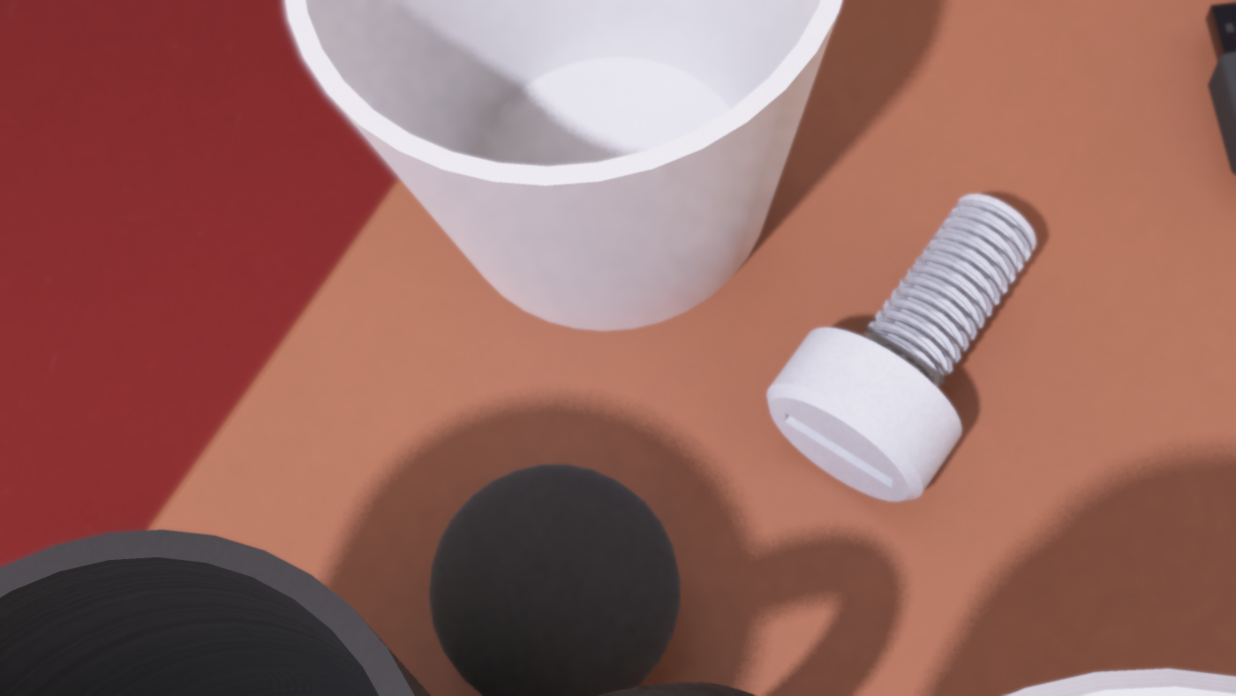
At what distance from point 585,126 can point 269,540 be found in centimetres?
9.7

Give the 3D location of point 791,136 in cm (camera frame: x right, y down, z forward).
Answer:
(2.8, -3.4, 26.4)

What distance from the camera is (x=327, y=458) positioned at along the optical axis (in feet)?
0.97

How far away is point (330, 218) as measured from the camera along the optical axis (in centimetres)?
129.2

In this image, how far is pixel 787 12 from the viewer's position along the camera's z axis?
273 mm

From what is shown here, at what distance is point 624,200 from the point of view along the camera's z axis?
236mm

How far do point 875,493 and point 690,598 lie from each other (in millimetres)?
36

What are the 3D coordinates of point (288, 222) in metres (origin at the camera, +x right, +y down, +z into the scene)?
(-0.259, -0.099, 1.294)

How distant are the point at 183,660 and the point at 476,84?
138 mm

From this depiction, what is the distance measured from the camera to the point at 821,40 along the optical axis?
0.763ft

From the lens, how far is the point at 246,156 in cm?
132.3

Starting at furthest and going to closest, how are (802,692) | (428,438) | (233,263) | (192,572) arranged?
1. (233,263)
2. (428,438)
3. (802,692)
4. (192,572)

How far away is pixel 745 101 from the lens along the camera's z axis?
0.753 ft

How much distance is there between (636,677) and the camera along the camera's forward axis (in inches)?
9.92

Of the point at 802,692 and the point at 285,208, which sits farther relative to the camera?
the point at 285,208

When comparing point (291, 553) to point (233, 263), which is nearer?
point (291, 553)

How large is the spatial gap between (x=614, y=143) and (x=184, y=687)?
0.14 metres

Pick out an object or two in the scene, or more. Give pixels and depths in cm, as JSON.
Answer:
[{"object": "cup", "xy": [579, 110], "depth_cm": 31.6}, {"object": "bolt", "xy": [890, 375], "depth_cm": 26.0}]
